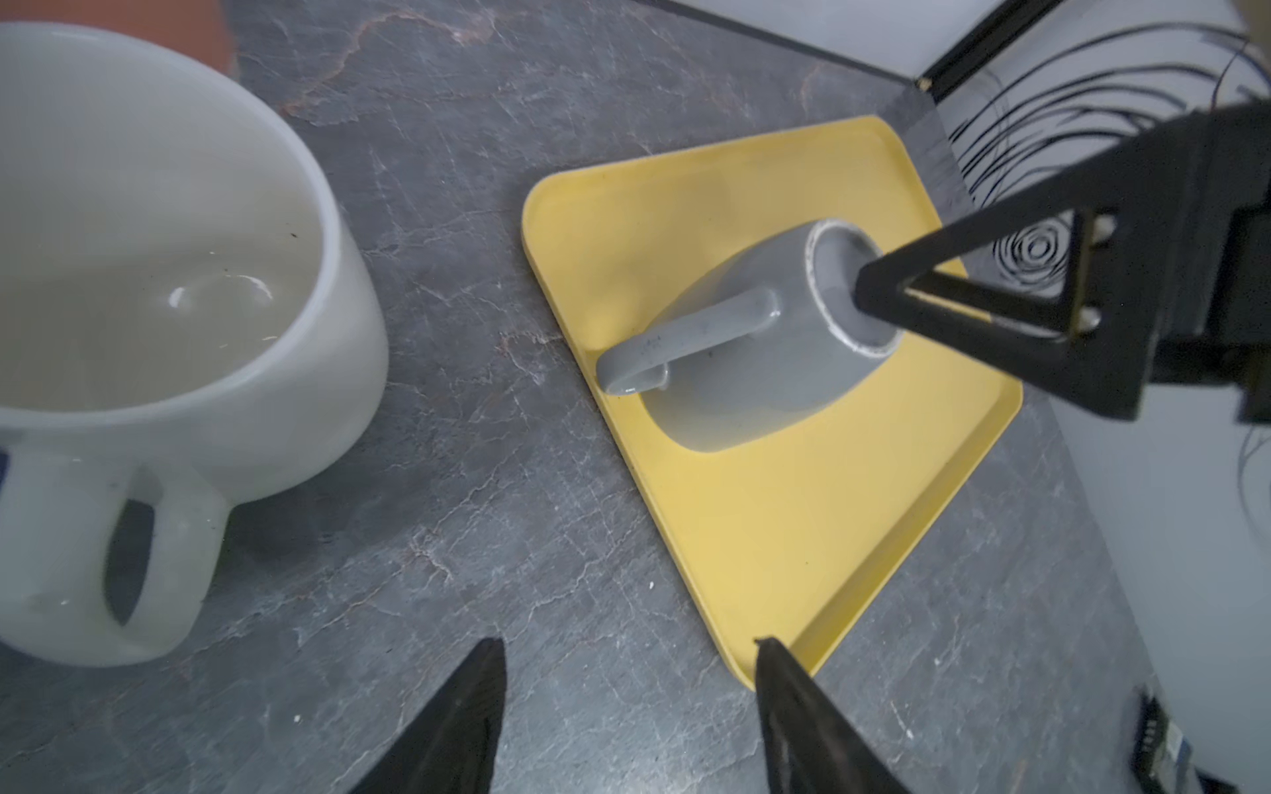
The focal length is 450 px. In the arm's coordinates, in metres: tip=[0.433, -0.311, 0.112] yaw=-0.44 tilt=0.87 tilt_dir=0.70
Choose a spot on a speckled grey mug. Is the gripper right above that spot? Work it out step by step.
Speckled grey mug: pixel (761, 345)
Where the gripper would land: (514, 610)
Gap right in the image: about 0.067 m
Gap up in the image: about 0.089 m
Image right, in the arm's axes = (cos(yaw), sin(yaw)) = (cos(-0.44), sin(-0.44)) = (0.905, -0.426)
Image up, in the arm's axes = (-sin(yaw), cos(yaw)) = (0.426, 0.905)
Move = gap right * image right + gap up * image up = 0.067 * (0.905, -0.426) + 0.089 * (0.426, 0.905) = (0.099, 0.052) m
New position = tip + move = (0.433, -0.311) + (0.099, 0.052) = (0.532, -0.259) m
Length of the move = sqrt(0.099^2 + 0.052^2) = 0.112 m
Lined up (within 0.02 m)? 0.112 >= 0.02, so no
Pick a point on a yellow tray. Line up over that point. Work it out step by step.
Yellow tray: pixel (792, 519)
Where the gripper would land: (514, 610)
Gap right in the image: about 0.154 m
Gap up in the image: about 0.036 m
Image right, in the arm's axes = (cos(yaw), sin(yaw)) = (cos(-0.44), sin(-0.44)) = (0.905, -0.426)
Image up, in the arm's axes = (-sin(yaw), cos(yaw)) = (0.426, 0.905)
Move = gap right * image right + gap up * image up = 0.154 * (0.905, -0.426) + 0.036 * (0.426, 0.905) = (0.155, -0.033) m
New position = tip + move = (0.433, -0.311) + (0.155, -0.033) = (0.588, -0.344) m
Length of the move = sqrt(0.155^2 + (-0.033)^2) = 0.158 m
Already lined up (within 0.02 m)? 0.158 >= 0.02, so no
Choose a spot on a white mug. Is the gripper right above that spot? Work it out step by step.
White mug: pixel (196, 345)
Where the gripper would land: (514, 610)
Gap right in the image: about -0.119 m
Gap up in the image: about 0.088 m
Image right, in the arm's axes = (cos(yaw), sin(yaw)) = (cos(-0.44), sin(-0.44)) = (0.905, -0.426)
Image up, in the arm's axes = (-sin(yaw), cos(yaw)) = (0.426, 0.905)
Move = gap right * image right + gap up * image up = -0.119 * (0.905, -0.426) + 0.088 * (0.426, 0.905) = (-0.070, 0.130) m
New position = tip + move = (0.433, -0.311) + (-0.070, 0.130) = (0.363, -0.181) m
Length of the move = sqrt((-0.070)^2 + 0.130^2) = 0.148 m
Lined up (within 0.02 m)? 0.148 >= 0.02, so no
